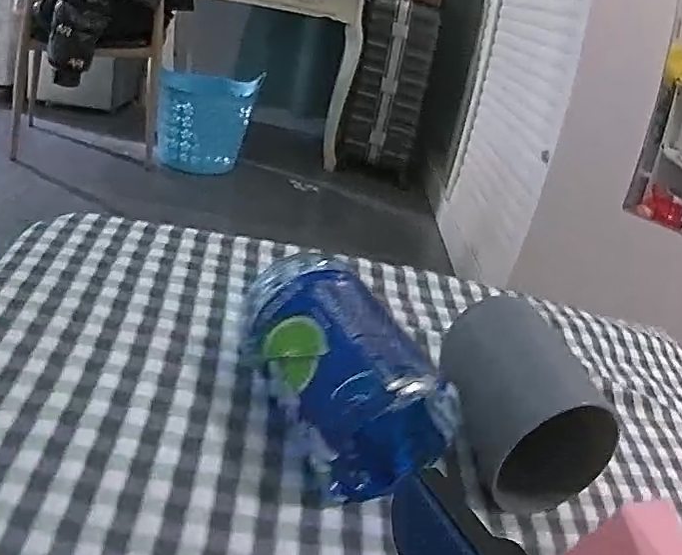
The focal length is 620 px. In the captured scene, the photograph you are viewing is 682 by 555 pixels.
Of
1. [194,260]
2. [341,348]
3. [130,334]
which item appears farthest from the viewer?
[194,260]

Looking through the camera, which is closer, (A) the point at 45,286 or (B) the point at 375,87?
(A) the point at 45,286

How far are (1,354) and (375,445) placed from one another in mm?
185

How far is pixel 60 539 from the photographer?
0.194 meters

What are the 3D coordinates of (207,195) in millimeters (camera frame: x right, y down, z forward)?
(-406, -253, 1848)

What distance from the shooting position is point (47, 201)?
5.070ft

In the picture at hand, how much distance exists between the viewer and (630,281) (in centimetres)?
130.0

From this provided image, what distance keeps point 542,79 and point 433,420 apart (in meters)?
1.255

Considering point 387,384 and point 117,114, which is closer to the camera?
point 387,384

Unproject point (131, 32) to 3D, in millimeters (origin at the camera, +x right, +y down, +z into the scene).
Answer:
(-584, -739, 1654)

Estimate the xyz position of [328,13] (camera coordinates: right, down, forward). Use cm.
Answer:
(0.2, -94.4, 209.6)

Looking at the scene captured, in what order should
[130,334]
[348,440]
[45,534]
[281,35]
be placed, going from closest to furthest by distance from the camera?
[45,534], [348,440], [130,334], [281,35]

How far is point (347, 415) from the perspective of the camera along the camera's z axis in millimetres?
235

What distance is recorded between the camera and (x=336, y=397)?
24.2 cm

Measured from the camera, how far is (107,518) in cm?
21.0

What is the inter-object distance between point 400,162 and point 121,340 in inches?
83.61

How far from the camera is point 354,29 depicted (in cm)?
211.4

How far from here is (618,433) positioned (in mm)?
269

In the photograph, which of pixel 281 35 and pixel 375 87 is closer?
pixel 375 87

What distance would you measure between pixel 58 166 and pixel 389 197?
3.845 feet

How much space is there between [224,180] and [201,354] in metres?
1.737

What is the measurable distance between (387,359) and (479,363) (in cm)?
7.7

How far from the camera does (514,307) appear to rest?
32.6 cm
